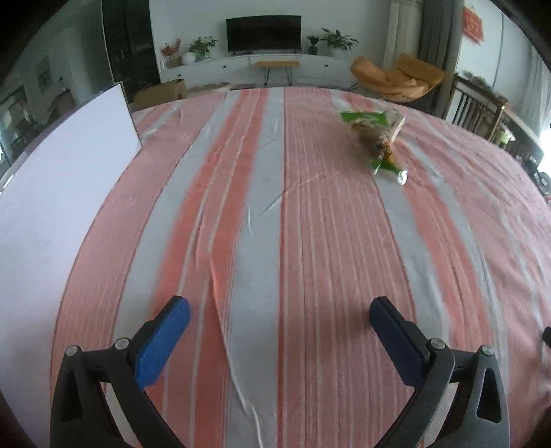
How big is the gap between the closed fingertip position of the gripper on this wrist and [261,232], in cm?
4.8

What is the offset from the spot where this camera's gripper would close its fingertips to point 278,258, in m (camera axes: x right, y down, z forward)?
(0.001, -0.020, 0.014)

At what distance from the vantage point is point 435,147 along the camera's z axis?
0.809 ft

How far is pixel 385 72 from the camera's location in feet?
4.502

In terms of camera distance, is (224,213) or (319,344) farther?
(224,213)

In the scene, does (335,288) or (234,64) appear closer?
(335,288)

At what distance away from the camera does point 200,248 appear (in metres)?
0.149

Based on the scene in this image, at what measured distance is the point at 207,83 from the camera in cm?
206.1

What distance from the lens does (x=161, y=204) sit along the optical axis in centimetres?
17.7

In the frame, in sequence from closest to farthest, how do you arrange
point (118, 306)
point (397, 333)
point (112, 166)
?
point (397, 333) → point (118, 306) → point (112, 166)

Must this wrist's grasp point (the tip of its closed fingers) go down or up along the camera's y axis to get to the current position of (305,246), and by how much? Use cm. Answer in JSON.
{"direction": "up", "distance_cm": 2.8}

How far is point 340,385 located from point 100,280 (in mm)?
194

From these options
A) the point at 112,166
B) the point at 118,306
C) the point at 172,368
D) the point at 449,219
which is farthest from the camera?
the point at 112,166

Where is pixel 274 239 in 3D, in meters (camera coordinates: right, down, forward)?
(-0.002, 0.002, 0.153)

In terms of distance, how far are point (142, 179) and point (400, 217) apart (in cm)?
27.2

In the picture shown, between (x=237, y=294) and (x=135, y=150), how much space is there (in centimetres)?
26.4

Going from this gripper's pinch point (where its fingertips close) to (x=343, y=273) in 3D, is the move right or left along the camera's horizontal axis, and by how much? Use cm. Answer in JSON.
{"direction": "right", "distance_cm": 4.4}

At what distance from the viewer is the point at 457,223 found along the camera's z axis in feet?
0.531

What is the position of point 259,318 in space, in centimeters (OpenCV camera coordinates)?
(-1.1, 4.9, 12.0)

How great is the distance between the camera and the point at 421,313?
0.378 ft

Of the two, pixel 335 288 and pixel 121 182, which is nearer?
pixel 335 288

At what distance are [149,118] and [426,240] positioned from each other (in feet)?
1.593

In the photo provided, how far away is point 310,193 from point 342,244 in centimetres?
5.6

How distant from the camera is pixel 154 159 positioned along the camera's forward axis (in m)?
0.225

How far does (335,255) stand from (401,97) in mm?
1815

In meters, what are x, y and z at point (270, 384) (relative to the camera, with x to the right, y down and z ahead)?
(-0.004, 0.081, 0.097)

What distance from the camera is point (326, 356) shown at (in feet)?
0.346
